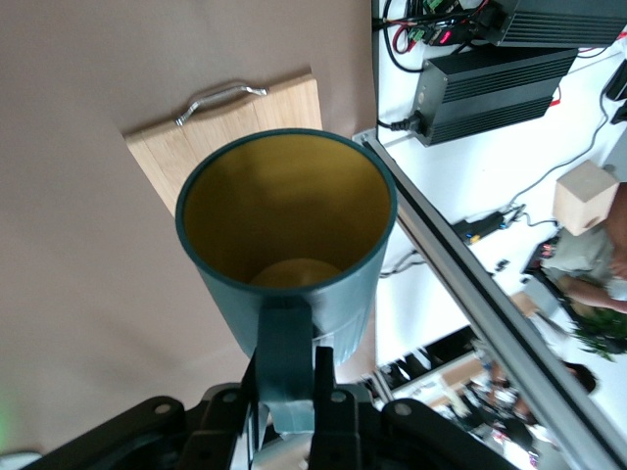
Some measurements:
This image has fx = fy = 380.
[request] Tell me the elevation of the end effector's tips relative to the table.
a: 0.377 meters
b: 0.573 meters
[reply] a: 0.377 meters
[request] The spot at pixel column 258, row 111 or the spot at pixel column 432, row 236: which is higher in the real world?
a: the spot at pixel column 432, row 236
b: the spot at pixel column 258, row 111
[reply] a: the spot at pixel column 432, row 236
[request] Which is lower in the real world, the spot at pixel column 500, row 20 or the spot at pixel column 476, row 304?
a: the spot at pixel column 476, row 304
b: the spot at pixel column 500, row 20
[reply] b: the spot at pixel column 500, row 20
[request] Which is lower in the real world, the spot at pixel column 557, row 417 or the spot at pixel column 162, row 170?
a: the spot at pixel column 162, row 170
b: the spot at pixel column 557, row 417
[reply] a: the spot at pixel column 162, row 170
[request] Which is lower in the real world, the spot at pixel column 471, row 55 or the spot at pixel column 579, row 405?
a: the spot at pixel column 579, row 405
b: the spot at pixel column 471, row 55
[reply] b: the spot at pixel column 471, row 55
